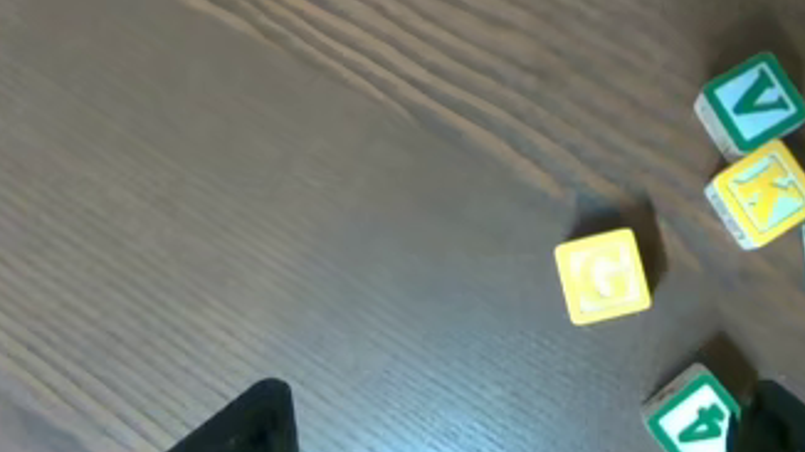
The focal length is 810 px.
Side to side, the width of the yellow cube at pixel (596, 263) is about 2.9 centimeters.
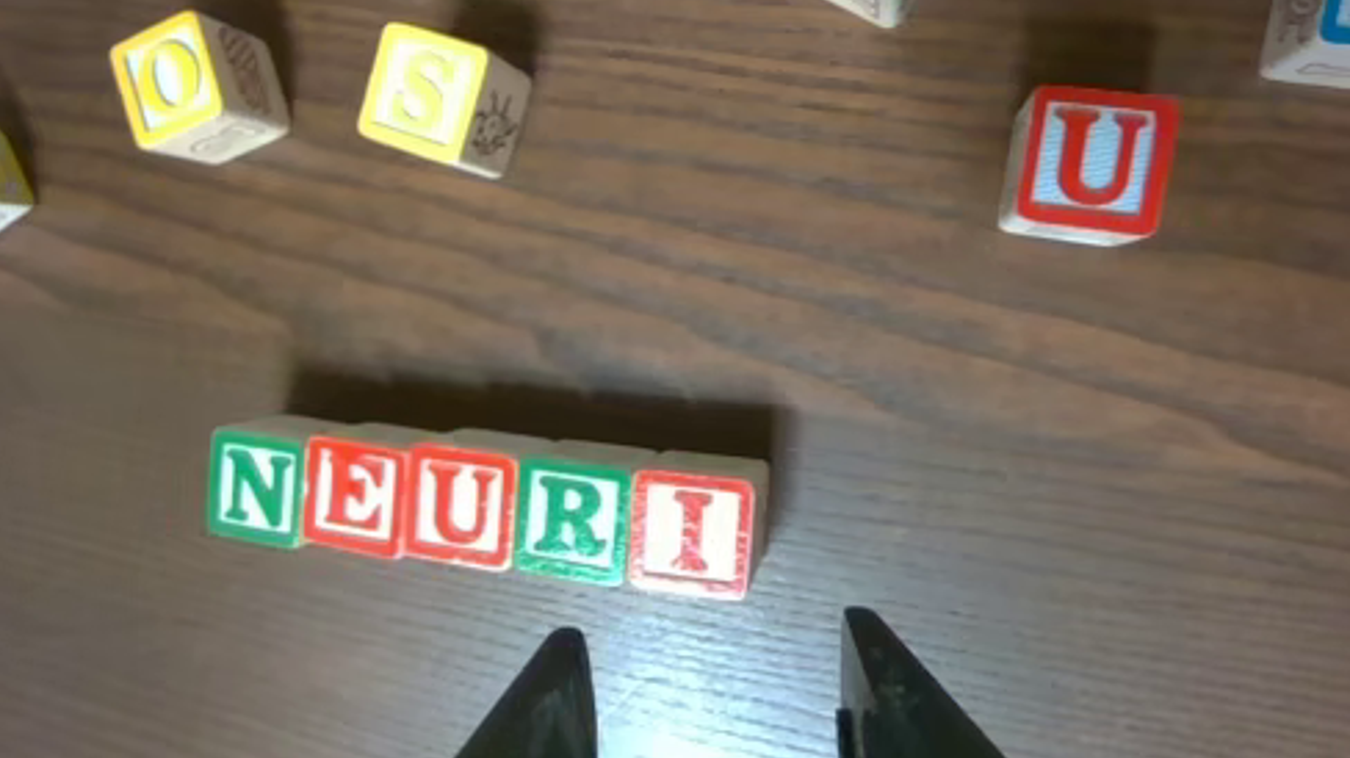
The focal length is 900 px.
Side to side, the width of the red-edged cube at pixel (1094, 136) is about 3.3 centimeters.
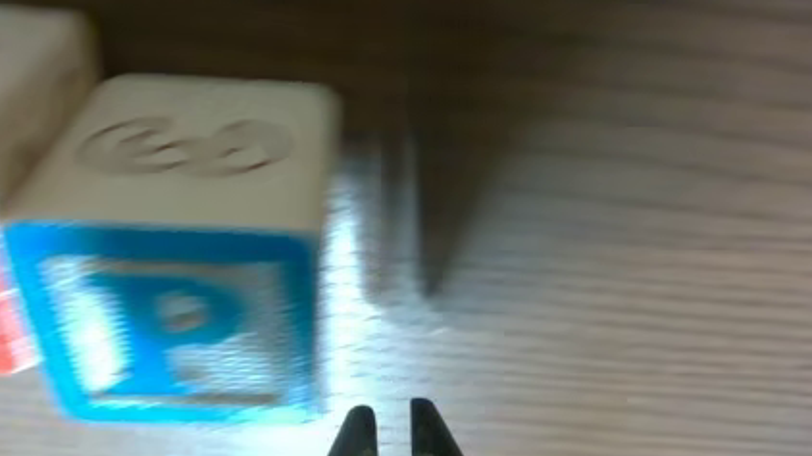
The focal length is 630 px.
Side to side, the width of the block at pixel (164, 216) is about 2.8 centimeters.
